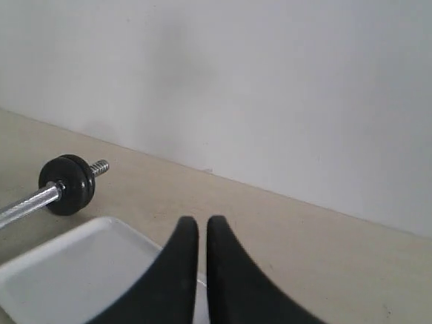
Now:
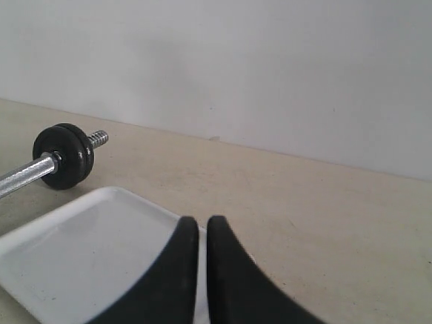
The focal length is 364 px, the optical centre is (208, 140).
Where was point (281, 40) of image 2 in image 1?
[276, 90]
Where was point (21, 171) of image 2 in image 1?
[28, 200]
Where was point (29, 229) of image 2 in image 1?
[31, 256]
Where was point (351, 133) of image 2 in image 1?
[333, 179]
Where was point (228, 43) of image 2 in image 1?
[227, 87]
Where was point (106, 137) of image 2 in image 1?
[107, 166]
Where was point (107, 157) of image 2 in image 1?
[106, 184]
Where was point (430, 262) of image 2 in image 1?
[390, 313]
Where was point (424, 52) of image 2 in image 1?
[402, 116]
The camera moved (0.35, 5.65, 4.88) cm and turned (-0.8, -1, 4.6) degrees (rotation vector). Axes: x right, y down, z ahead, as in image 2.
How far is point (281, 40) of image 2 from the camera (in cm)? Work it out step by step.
Match in image 1: (276, 90)
Lens distortion: small
Corrected for the turn = (276, 90) rotated by (0.8, 1, -4.6) degrees = (278, 79)
Parallax in y = 79 - 40 = 39 px
Pixels from centre = 79 - 140 = -61 px
Depth = (focal length · move down - pixels from centre · move ahead) / parallax = (364 · 5.65 - (-61) · 4.88) / 39 = (2056.6 - (-297.68)) / 39 = 2354.28 / 39 = 60.4 cm
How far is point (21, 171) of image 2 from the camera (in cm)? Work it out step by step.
Match in image 1: (28, 200)
Lens distortion: small
Corrected for the turn = (28, 200) rotated by (0.8, 1, -4.6) degrees = (41, 208)
Parallax in y = 208 - 171 = 37 px
Pixels from centre = 208 - 140 = 68 px
Depth = (focal length · move down - pixels from centre · move ahead) / parallax = (364 · 5.65 - 68 · 4.88) / 37 = (2056.6 - 331.84) / 37 = 1724.76 / 37 = 46.6 cm
